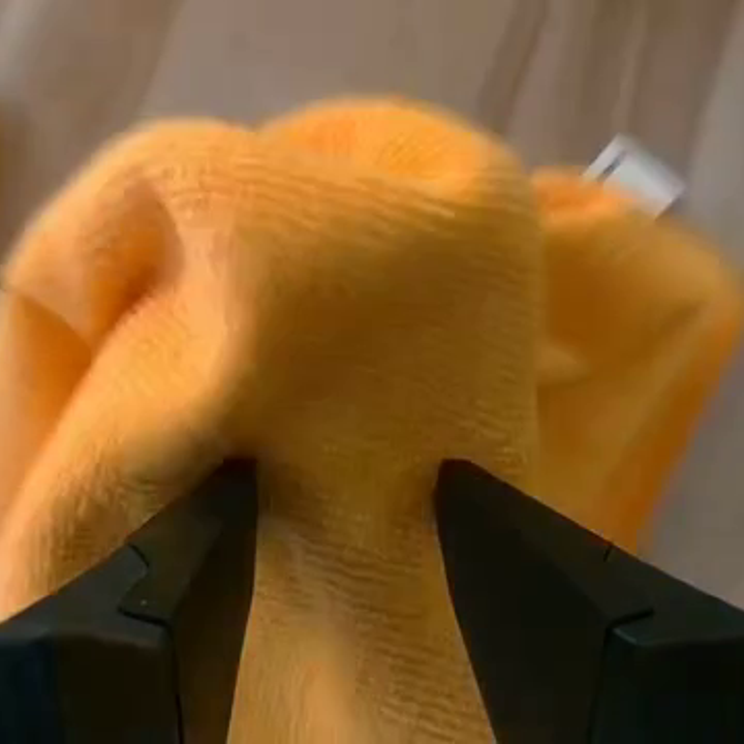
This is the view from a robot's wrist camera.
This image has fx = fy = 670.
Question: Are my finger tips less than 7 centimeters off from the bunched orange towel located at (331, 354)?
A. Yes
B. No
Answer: A

